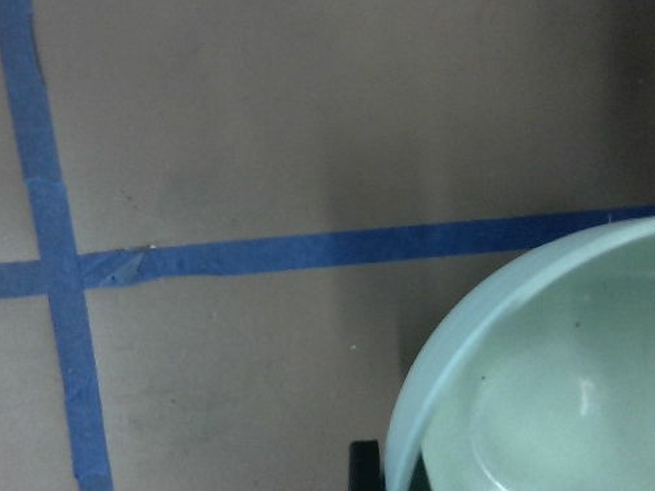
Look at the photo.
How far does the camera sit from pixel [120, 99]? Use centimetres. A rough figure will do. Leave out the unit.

16

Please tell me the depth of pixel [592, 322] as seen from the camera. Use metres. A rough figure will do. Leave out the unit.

0.17

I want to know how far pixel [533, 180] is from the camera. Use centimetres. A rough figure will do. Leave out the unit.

18

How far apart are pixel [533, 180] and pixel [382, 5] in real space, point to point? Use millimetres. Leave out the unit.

65

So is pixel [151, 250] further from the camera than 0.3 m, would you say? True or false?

False.

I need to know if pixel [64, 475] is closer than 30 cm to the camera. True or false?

True.

